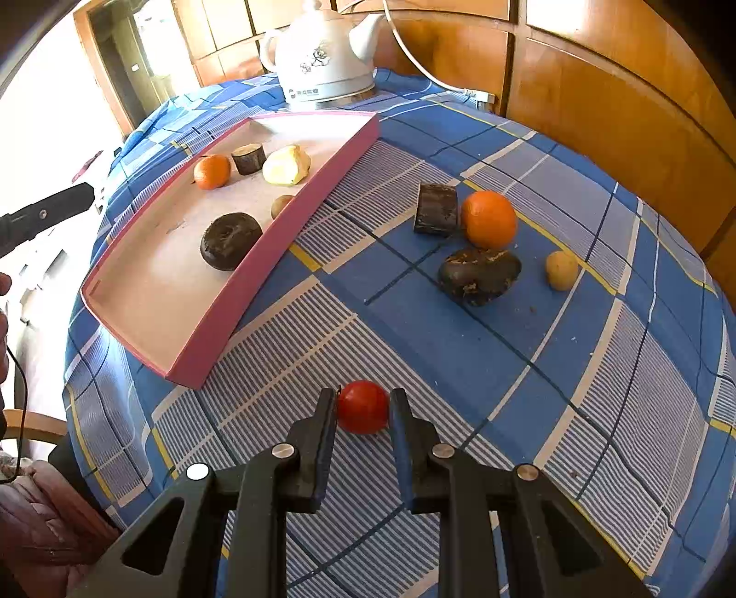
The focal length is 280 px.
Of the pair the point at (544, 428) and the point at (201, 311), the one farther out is the point at (201, 311).
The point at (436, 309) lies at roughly 166 millimeters from the camera.
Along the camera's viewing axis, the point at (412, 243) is 191 millimeters out.
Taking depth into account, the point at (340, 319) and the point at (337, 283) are 26 millimeters apart.
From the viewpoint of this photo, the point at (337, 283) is 179 millimeters away.
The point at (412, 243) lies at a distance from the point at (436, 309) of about 55 millimeters.
